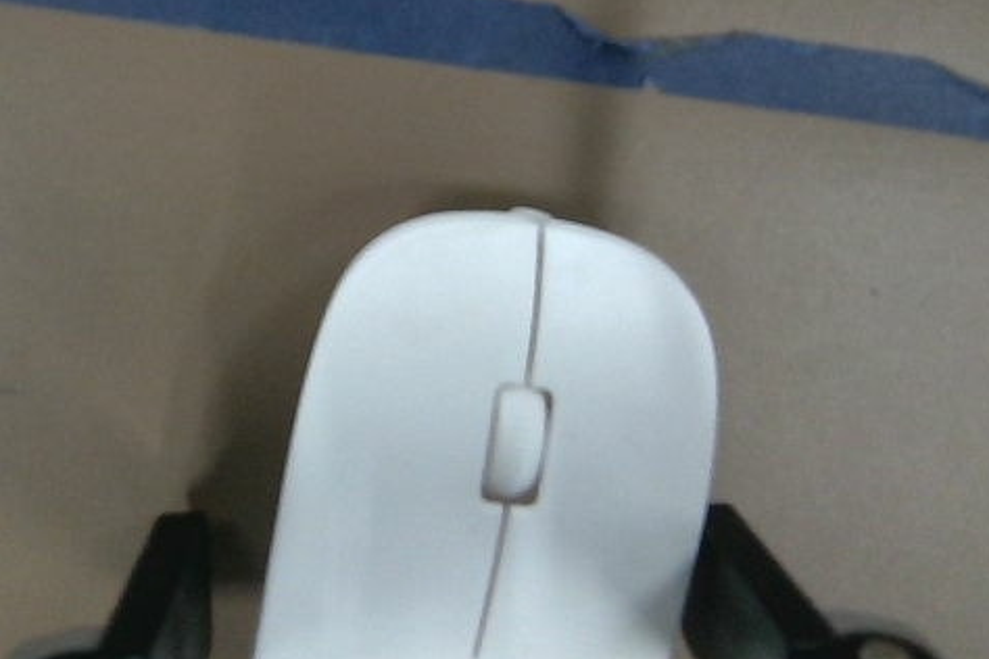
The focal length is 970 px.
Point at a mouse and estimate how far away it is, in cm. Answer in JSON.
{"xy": [493, 503], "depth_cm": 12.2}
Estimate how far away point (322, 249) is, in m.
0.14
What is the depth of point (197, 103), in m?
0.13
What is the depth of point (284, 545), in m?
0.12
